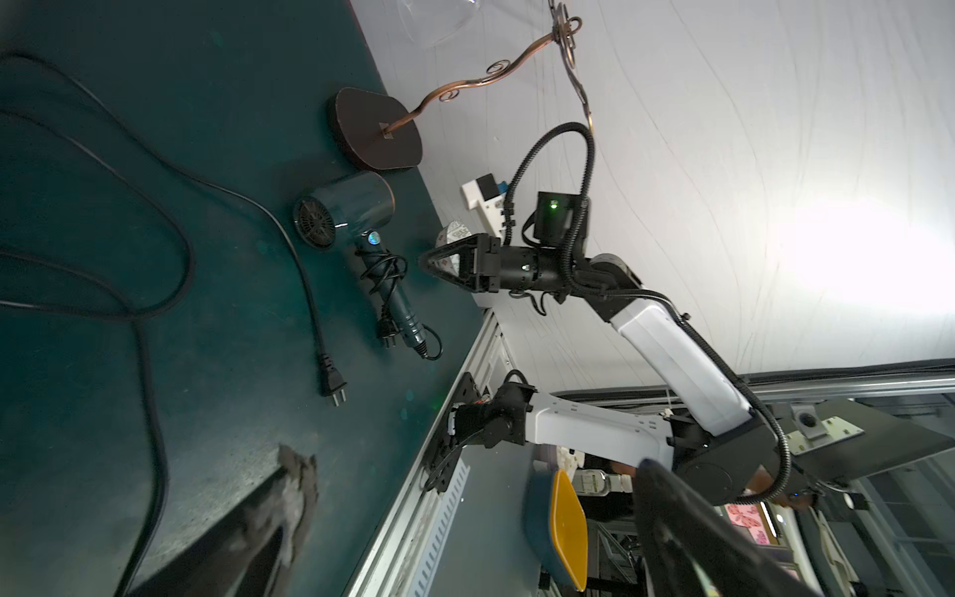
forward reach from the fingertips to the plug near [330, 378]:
24 cm
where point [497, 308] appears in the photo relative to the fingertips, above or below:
above
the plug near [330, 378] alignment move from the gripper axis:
16 cm left, 17 cm down
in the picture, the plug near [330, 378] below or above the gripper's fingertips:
above
